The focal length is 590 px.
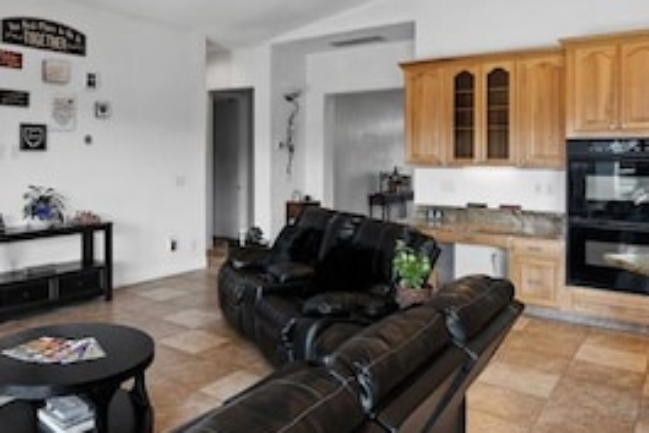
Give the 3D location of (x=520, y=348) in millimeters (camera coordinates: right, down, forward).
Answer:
(1372, 941, 4726)

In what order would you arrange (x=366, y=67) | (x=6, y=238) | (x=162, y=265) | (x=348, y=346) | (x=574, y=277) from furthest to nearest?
(x=366, y=67), (x=162, y=265), (x=574, y=277), (x=6, y=238), (x=348, y=346)

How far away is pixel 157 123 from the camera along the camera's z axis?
6282 millimetres

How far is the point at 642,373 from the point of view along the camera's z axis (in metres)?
4.30

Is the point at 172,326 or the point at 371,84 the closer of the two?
the point at 172,326

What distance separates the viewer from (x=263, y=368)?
3946 mm

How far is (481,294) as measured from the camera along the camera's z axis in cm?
245

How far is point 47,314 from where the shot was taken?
487cm

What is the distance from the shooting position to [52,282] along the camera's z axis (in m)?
4.86

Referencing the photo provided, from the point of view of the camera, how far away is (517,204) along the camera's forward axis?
19.5 feet

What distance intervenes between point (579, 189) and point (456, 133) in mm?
1214

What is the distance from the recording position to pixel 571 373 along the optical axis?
14.0 feet

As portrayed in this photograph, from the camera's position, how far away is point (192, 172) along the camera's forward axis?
6.80 meters

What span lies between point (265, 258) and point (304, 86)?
391cm

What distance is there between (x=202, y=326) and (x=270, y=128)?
3.56 metres

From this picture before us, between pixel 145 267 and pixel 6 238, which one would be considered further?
pixel 145 267

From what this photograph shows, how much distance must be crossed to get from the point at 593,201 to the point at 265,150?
3.92 meters

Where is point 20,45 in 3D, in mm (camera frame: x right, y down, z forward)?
(-2740, -1539, 4746)

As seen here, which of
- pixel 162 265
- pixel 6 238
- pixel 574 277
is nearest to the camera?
pixel 6 238

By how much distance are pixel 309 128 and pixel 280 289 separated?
13.8ft

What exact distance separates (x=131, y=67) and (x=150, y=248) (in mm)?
2002

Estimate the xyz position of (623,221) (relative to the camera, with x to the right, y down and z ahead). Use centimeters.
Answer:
(230, 0, 513)

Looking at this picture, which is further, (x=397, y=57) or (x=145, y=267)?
(x=397, y=57)
